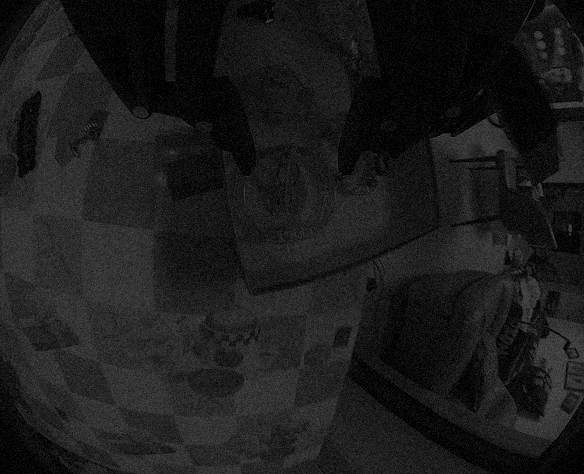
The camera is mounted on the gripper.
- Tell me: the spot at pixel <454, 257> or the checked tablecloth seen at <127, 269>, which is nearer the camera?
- the checked tablecloth seen at <127, 269>
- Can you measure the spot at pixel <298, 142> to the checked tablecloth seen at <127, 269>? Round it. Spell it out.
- seventeen centimetres
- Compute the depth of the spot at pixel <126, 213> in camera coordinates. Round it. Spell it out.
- thirteen centimetres
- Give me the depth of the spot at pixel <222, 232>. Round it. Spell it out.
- sixteen centimetres
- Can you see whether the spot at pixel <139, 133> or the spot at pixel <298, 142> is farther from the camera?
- the spot at pixel <298, 142>
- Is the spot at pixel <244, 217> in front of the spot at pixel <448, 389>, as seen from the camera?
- yes
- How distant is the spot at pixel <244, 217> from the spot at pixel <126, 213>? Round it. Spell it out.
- nine centimetres
